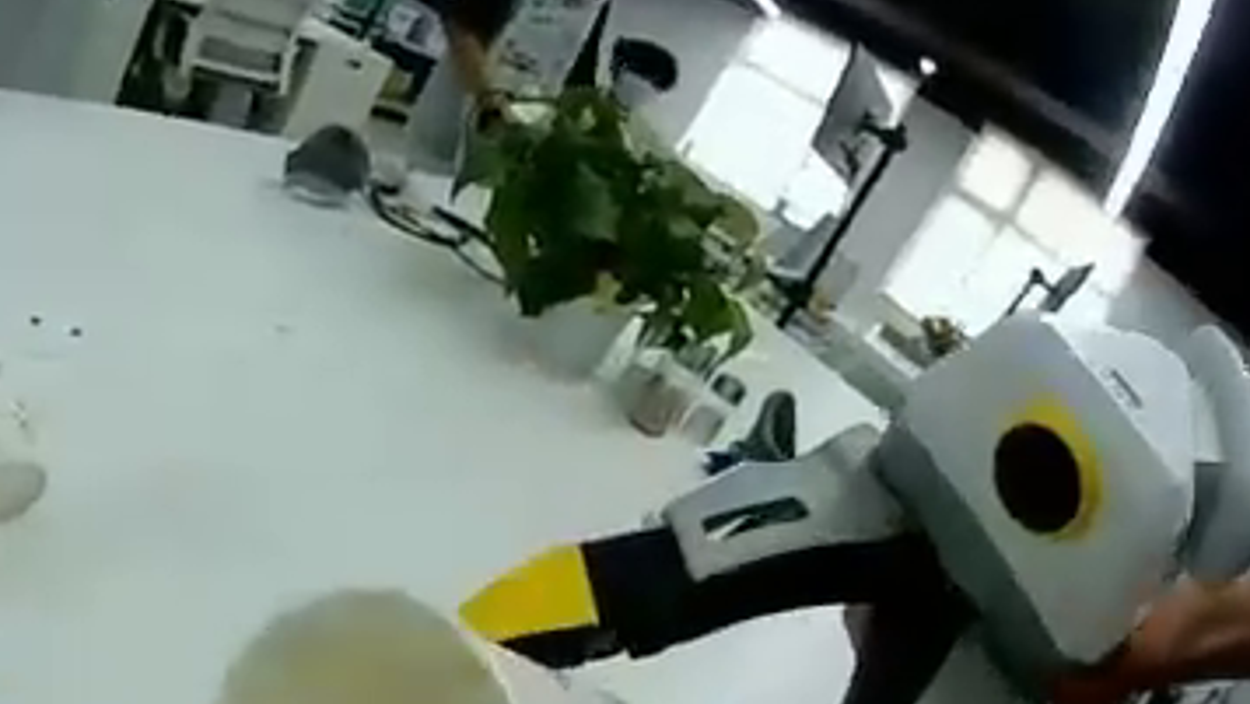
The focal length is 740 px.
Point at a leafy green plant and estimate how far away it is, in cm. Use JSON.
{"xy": [596, 215], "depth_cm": 76.0}
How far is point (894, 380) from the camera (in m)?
3.33
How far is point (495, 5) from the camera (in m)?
1.52
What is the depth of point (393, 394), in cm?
65.2
